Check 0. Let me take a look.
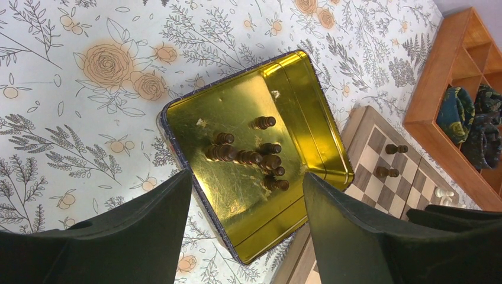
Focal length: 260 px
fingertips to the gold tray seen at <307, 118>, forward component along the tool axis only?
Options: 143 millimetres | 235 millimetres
143 millimetres
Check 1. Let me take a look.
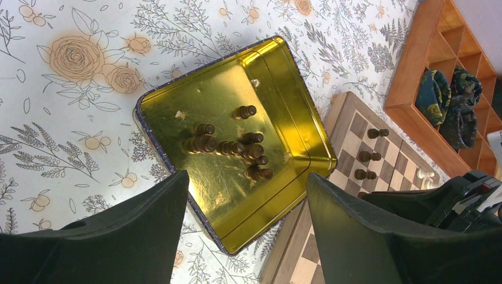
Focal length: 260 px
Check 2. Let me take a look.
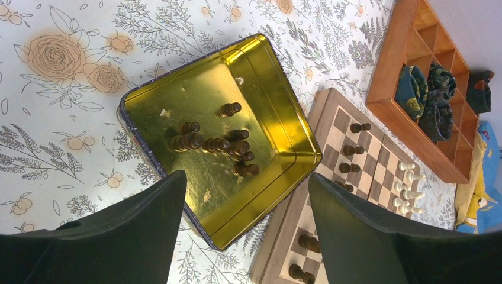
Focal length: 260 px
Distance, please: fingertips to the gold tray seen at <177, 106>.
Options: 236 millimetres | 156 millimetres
156 millimetres
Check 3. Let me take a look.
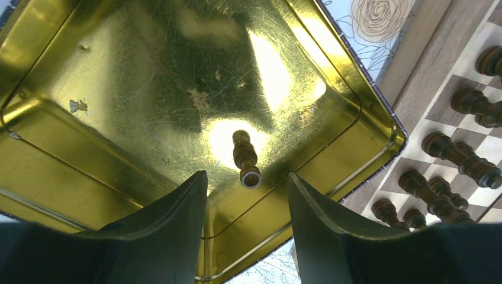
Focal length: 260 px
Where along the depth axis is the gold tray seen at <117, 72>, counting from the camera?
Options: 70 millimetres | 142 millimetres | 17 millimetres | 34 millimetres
142 millimetres
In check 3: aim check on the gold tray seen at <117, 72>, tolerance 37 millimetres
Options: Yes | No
No
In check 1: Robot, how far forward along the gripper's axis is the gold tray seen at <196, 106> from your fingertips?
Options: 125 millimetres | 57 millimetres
125 millimetres
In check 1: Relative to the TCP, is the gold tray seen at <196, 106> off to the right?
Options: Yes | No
No
